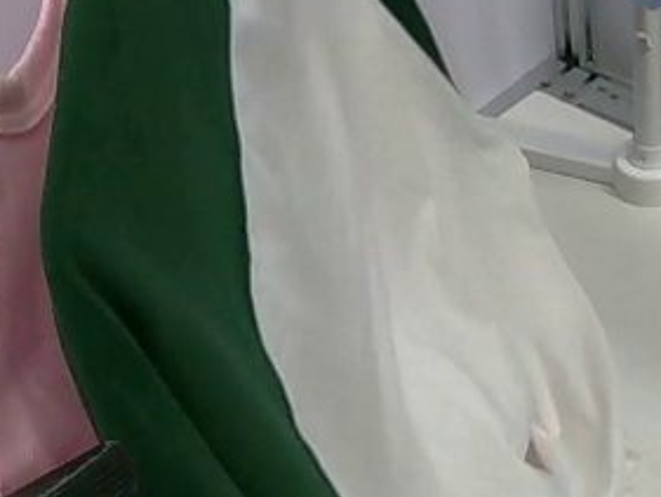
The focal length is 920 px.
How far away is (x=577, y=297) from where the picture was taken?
0.580 metres

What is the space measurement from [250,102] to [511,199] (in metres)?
0.316

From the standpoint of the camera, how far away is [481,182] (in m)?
0.576

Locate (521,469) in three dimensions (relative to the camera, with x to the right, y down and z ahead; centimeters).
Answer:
(9.6, 11.1, 44.9)

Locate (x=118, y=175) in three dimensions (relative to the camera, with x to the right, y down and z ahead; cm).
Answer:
(-4.5, -1.5, 20.3)

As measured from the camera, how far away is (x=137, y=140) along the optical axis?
0.214 meters

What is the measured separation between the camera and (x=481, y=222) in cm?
56.3

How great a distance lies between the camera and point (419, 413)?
1.481 ft

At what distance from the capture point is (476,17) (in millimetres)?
839

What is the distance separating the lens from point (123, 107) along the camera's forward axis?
0.212 m

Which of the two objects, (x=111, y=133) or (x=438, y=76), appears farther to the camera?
(x=438, y=76)

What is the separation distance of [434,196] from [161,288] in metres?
0.342

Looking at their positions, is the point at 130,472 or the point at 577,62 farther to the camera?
the point at 577,62

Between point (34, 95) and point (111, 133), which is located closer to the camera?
point (111, 133)

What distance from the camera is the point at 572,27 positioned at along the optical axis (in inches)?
35.52

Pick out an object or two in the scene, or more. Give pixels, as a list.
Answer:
- t-shirt [398,323]

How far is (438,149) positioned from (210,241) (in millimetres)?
326

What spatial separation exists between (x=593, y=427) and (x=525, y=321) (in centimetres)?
7.6
